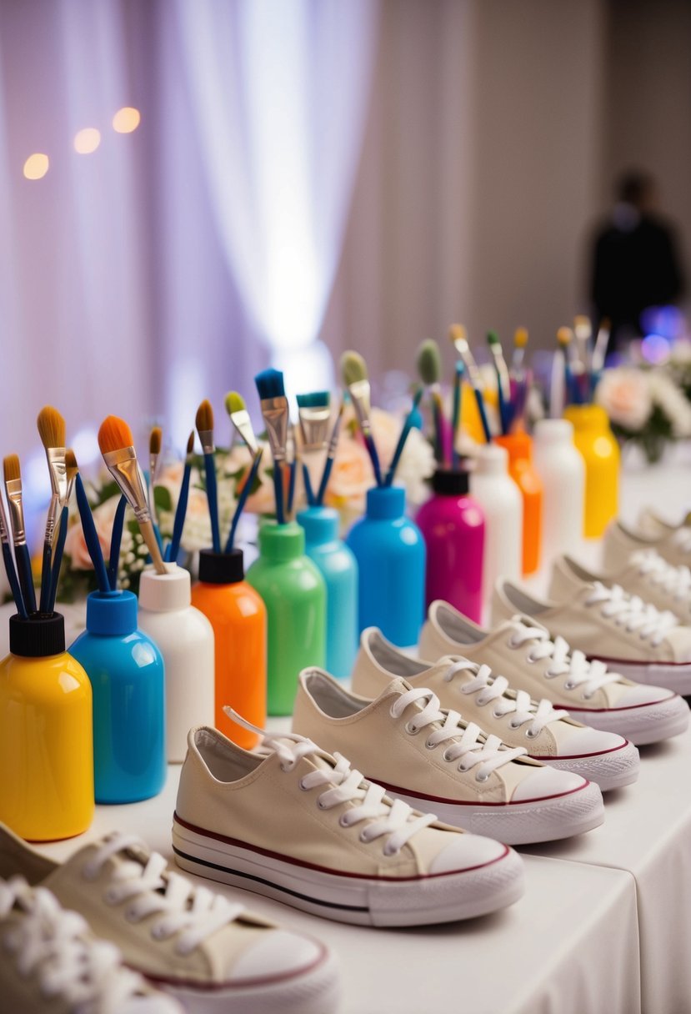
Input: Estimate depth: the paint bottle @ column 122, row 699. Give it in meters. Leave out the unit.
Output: 1.36
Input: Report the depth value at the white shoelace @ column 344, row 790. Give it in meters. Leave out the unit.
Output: 1.23
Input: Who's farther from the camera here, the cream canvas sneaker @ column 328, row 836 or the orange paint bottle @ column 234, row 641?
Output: orange paint bottle
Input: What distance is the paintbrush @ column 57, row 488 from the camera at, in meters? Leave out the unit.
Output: 1.30
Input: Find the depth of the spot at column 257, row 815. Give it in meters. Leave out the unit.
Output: 1.25
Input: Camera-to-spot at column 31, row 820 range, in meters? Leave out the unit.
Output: 1.31
